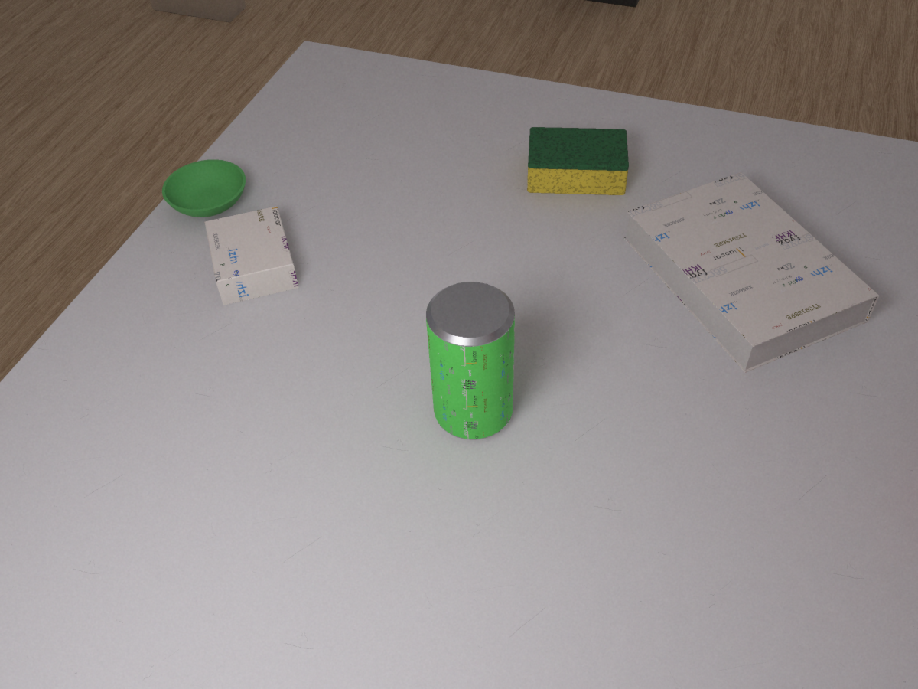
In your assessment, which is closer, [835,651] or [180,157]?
[835,651]

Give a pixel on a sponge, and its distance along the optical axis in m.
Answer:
(577, 161), 0.924 m

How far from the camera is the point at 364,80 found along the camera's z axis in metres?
1.107

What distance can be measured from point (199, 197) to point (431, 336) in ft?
1.348

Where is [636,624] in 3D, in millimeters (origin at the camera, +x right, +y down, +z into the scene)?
(124, 194, 632)

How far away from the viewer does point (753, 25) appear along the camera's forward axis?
2398 mm

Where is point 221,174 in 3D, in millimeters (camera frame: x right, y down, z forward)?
(-254, -181, 970)

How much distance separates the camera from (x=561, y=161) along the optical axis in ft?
3.036

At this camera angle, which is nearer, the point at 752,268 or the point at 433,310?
the point at 433,310

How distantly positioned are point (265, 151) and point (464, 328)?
468 mm

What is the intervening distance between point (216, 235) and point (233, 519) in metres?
0.303

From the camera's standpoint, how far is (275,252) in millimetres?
855

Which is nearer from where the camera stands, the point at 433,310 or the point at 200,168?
the point at 433,310

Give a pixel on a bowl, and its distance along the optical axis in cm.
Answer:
(204,187), 96.9 cm

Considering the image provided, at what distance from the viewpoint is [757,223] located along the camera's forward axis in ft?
2.811

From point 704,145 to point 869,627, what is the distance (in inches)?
21.96

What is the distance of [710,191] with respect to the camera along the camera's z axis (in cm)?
89.2

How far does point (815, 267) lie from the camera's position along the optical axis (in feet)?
2.673

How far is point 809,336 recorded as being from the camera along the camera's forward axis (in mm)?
790
